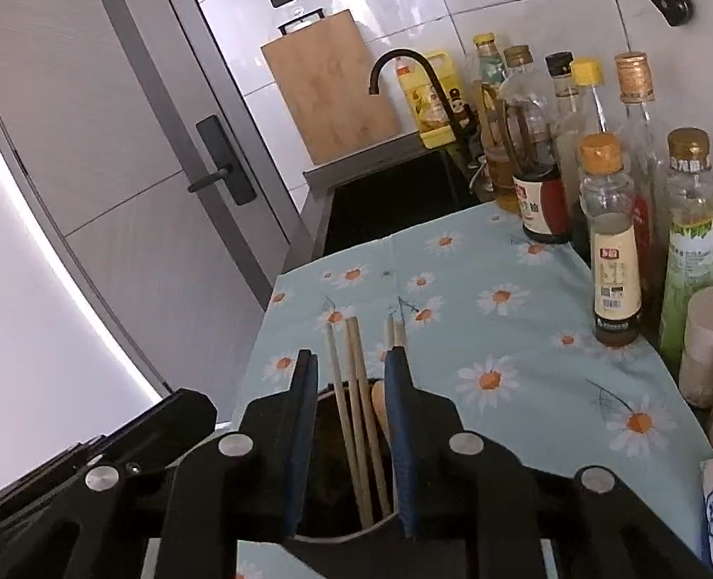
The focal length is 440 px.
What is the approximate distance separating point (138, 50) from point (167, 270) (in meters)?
0.74

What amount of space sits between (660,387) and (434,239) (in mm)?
436

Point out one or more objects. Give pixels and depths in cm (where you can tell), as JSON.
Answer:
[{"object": "wooden spoon", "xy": [379, 409]}, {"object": "holder", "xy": [327, 467], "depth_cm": 24.6}]

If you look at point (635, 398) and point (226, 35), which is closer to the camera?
point (635, 398)

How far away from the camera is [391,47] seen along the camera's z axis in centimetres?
100.4

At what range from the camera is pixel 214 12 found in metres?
0.95

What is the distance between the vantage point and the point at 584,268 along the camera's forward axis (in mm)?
479

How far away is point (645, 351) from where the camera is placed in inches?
13.58

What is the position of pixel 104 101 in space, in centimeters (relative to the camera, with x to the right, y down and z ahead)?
(-77.6, -56.1, 108.3)

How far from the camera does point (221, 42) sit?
1.00m

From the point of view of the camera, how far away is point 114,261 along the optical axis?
4.554 ft

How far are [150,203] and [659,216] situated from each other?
135.6cm

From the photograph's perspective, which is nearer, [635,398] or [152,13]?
[635,398]

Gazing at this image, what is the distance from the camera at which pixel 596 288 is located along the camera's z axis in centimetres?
35.6

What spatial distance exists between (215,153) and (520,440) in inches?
44.12

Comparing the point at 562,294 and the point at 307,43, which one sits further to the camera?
the point at 307,43

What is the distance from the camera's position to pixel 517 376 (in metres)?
0.40

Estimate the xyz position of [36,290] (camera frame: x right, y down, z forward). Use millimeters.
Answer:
(-1156, 29, 1273)
